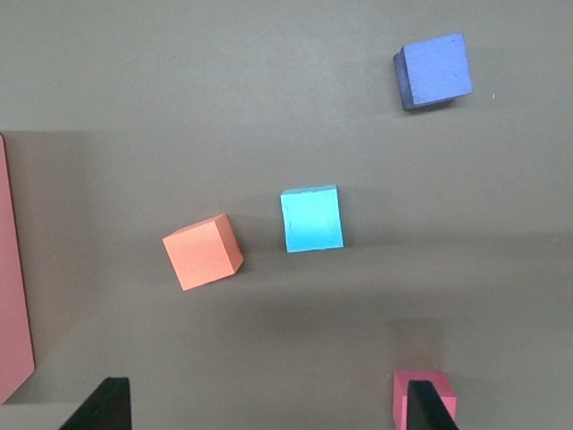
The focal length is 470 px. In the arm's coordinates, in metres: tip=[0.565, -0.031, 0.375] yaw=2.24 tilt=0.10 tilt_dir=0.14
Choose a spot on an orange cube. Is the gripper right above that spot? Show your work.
Orange cube: pixel (204, 251)
Where the gripper would land: (306, 220)
Error right in the picture ≈ -0.107 m
Error up in the picture ≈ -0.030 m
Picture right, in the arm's axes = (cos(yaw), sin(yaw)) = (cos(2.24), sin(2.24)) = (-0.620, 0.784)
Picture up, in the arm's axes = (-sin(yaw), cos(yaw)) = (-0.784, -0.620)
Move = error right × picture right + error up × picture up = -0.107 × (-0.620, 0.784) + (-0.030) × (-0.784, -0.620) = (0.090, -0.065) m
Target = tip + move = (0.565, -0.031) + (0.090, -0.065) = (0.655, -0.096) m
Distance to move = √(0.090² + (-0.065)²) = 0.111 m
Lined up (within 0.02 m)? 0.111 ≥ 0.02, so no
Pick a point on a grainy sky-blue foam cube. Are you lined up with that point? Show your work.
Grainy sky-blue foam cube: pixel (311, 208)
Where the gripper would land: (306, 220)
Error right in the picture ≈ 0.006 m
Error up in the picture ≈ 0.012 m
Picture right, in the arm's axes = (cos(yaw), sin(yaw)) = (cos(2.24), sin(2.24)) = (-0.620, 0.784)
Picture up, in the arm's axes = (-sin(yaw), cos(yaw)) = (-0.784, -0.620)
Move = error right × picture right + error up × picture up = 0.006 × (-0.620, 0.784) + 0.012 × (-0.784, -0.620) = (-0.013, -0.003) m
Target = tip + move = (0.565, -0.031) + (-0.013, -0.003) = (0.552, -0.034) m
Distance to move = √((-0.013)² + (-0.003)²) = 0.013 m
Lined up (within 0.02 m)? 0.013 < 0.02, so yes
